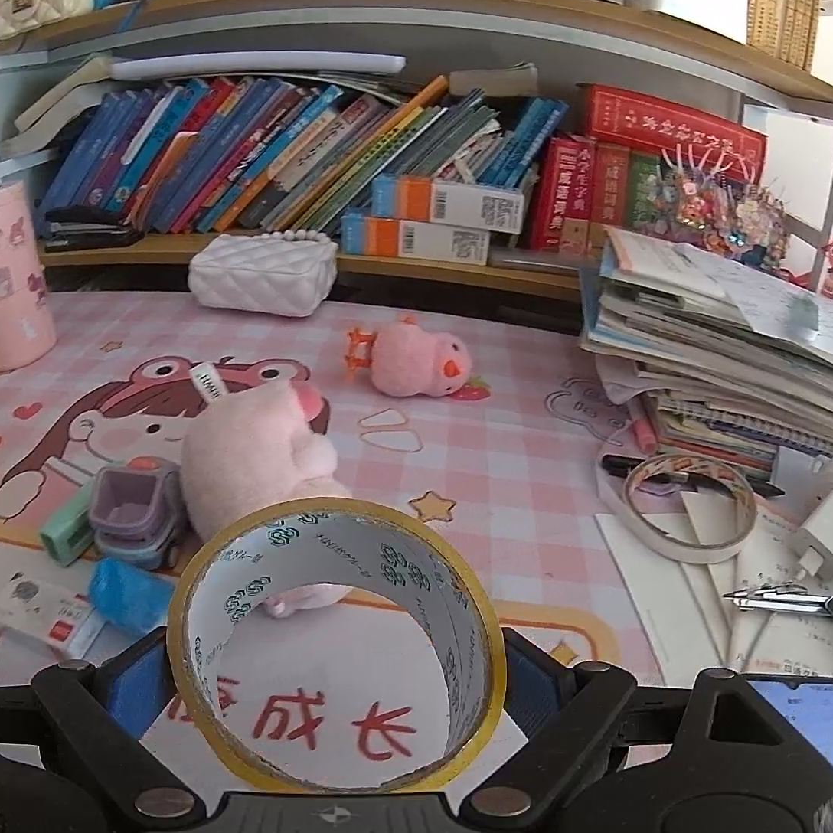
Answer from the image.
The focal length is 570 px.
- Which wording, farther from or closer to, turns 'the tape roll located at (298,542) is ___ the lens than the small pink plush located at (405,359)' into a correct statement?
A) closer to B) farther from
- A)
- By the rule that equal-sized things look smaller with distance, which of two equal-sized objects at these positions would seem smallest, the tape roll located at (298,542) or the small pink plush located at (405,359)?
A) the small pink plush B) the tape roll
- A)
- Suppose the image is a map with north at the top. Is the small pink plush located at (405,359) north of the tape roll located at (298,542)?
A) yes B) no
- A)
